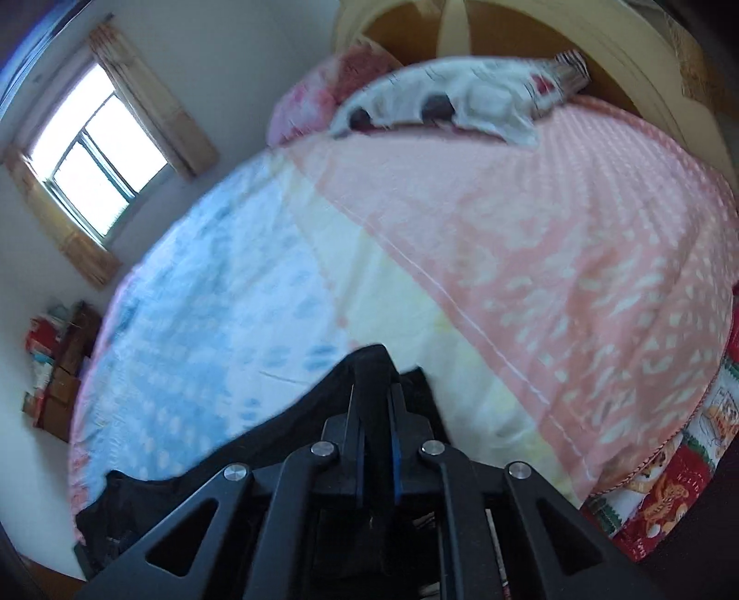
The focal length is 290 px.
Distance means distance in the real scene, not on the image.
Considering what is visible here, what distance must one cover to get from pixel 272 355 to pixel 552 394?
230 millimetres

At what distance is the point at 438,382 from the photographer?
0.15 m

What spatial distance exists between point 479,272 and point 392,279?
7.1 cm

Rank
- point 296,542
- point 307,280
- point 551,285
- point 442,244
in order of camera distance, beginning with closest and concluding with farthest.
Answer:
point 296,542 → point 551,285 → point 442,244 → point 307,280

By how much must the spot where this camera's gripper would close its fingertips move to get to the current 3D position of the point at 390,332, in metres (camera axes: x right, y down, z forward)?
(0.012, -0.027, 0.062)

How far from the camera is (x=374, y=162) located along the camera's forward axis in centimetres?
46.1

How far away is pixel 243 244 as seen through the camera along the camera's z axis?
0.52 metres

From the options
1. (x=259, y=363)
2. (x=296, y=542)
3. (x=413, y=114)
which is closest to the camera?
(x=296, y=542)

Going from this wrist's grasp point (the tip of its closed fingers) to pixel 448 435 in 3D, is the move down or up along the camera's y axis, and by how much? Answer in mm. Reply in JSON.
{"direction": "down", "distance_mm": 20}

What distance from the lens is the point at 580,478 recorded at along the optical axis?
8.0 cm

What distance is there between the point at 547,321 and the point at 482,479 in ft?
0.34

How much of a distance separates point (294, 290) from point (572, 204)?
29.5 centimetres

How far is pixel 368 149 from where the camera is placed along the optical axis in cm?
51.3

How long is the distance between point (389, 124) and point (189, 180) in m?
1.82

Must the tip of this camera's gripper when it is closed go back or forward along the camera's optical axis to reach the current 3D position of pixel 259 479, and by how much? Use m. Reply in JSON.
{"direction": "back", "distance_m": 0.063}

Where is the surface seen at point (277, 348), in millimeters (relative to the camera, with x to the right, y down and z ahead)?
(-89, 29, 257)

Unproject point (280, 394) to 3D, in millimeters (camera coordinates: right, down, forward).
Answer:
(-74, 62, 217)

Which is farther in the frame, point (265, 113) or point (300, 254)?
point (265, 113)

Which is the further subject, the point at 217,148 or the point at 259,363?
the point at 217,148

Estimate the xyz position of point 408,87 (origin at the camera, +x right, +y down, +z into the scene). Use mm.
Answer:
(72, -455, 422)

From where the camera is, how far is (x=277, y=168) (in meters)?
0.74

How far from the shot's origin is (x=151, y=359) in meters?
0.45

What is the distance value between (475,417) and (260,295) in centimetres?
31.9

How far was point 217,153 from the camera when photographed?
1.65 meters

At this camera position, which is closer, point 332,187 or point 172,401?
point 172,401

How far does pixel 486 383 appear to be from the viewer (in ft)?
0.44

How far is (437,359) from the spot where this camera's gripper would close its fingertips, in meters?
0.05
